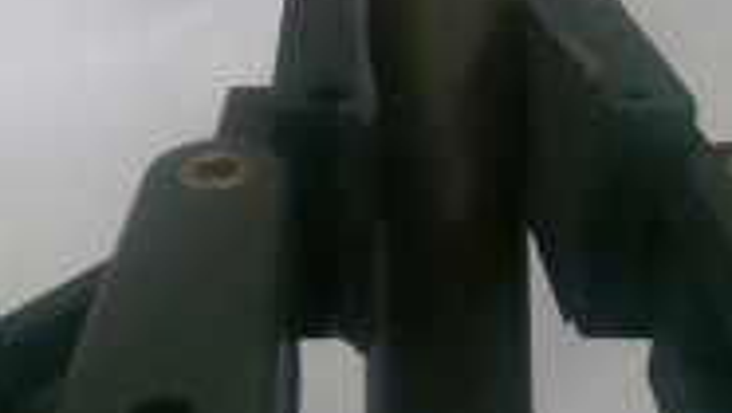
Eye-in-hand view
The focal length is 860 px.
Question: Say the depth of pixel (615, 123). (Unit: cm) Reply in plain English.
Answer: Depth: 7.9 cm.

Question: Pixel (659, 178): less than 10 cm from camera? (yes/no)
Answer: yes

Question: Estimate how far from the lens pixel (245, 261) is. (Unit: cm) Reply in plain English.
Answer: 6.8 cm from the camera.

